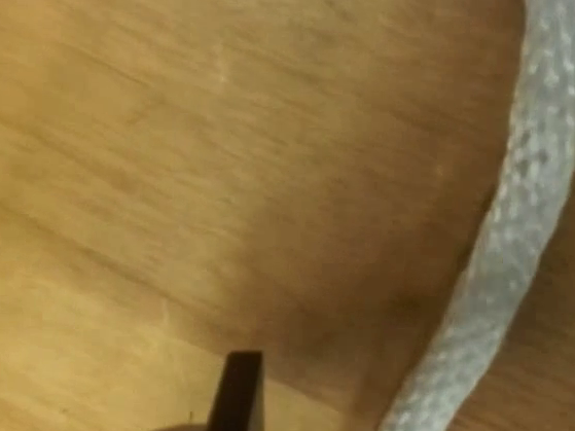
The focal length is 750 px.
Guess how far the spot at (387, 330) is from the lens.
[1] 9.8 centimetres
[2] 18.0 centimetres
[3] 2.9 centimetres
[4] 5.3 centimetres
2

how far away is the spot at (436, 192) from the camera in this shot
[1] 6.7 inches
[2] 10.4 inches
1

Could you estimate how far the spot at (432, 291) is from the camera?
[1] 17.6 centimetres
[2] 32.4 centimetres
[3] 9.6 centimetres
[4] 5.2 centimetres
1

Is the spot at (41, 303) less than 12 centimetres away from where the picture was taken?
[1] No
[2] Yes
1

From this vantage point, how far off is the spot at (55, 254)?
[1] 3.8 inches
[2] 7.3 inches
2

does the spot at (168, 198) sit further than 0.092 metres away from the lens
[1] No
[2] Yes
2

